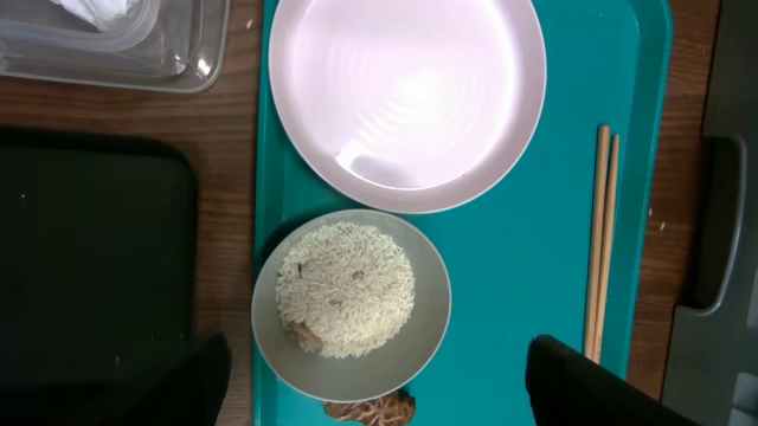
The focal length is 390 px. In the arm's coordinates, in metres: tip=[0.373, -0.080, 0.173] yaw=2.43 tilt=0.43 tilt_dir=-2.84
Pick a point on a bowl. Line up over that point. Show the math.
Bowl: pixel (351, 379)
Going straight down, the gripper lands at: (320, 242)
Gap right in the picture ≈ 0.018 m
Gap up in the picture ≈ -0.090 m
Picture right, in the arm's axes = (cos(yaw), sin(yaw)) = (cos(2.43), sin(2.43)) = (-0.757, 0.653)
Picture up, in the arm's axes = (-sin(yaw), cos(yaw)) = (-0.653, -0.757)
Move = gap right × picture right + gap up × picture up = 0.018 × (-0.757, 0.653) + (-0.090) × (-0.653, -0.757) = (0.045, 0.080) m
Target = tip + move = (0.373, -0.080) + (0.045, 0.080) = (0.418, 0.000) m
Length of the move = √(0.045² + 0.080²) = 0.092 m
Lined up before the move (within 0.02 m)? 0.092 ≥ 0.02, so no
